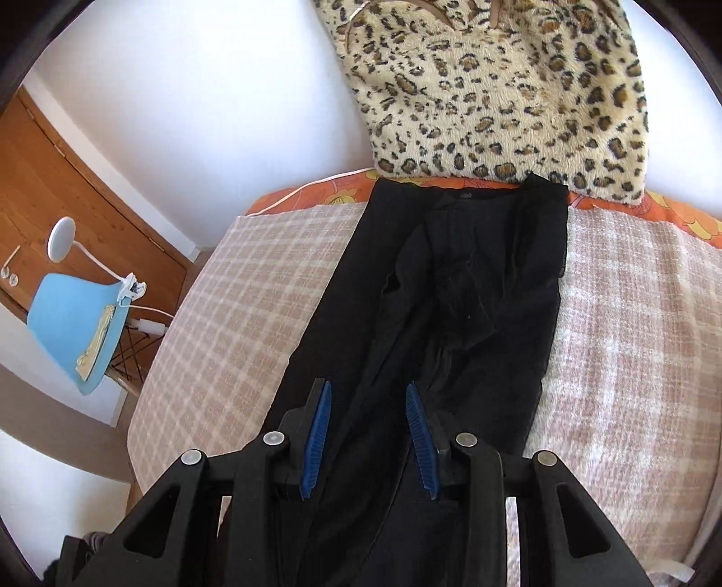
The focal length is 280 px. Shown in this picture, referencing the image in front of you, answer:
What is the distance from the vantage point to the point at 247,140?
519mm

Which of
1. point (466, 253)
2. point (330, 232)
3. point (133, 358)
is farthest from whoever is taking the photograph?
point (133, 358)

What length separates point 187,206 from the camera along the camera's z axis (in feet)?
3.338

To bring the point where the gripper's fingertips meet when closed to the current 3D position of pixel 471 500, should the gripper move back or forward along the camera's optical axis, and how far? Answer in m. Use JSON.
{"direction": "back", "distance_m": 0.078}

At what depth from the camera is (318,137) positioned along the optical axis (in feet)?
1.489

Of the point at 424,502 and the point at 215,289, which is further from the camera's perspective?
the point at 215,289

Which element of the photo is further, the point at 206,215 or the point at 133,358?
the point at 206,215

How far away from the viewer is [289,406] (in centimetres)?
22.5

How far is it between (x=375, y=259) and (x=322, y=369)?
117mm

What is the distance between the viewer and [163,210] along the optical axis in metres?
1.189

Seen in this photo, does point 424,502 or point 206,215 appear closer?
point 424,502

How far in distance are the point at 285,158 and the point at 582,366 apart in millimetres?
641

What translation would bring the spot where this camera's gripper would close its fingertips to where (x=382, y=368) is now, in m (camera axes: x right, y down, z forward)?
(0.013, 0.005, 0.078)

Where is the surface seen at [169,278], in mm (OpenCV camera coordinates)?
(-1166, -214, 1366)

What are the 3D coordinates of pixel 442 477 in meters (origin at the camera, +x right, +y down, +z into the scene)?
(0.021, 0.045, 0.065)

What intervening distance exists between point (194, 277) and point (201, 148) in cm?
98.3

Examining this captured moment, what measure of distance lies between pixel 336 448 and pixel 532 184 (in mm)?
309

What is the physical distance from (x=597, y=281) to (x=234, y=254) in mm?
529

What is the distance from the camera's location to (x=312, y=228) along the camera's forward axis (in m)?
0.376

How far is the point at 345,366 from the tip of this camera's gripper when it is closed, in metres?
0.093

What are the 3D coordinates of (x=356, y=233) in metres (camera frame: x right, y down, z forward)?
(-0.009, -0.092, 0.309)

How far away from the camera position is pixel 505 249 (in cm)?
21.4

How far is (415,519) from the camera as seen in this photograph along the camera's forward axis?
0.142 m

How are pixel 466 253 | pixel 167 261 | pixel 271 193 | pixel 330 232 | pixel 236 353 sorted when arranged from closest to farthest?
pixel 466 253, pixel 236 353, pixel 330 232, pixel 271 193, pixel 167 261

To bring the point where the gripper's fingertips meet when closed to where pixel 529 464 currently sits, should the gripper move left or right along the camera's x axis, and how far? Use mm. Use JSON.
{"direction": "right", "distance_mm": 49}

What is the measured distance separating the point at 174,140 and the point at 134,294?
1.617 ft

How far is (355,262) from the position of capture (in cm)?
28.4
